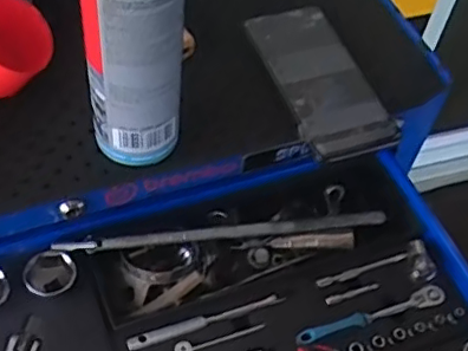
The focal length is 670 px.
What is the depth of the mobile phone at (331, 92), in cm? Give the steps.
Edges: (271, 14), (364, 152)
True span across the line of sight ~ 13.9 cm
Apparent span = sqrt((364 - 271)**2 + (152 - 14)**2) = 166 px
Depth = focal length * true span / apparent span = 670 * 13.9 / 166 = 56.1 cm
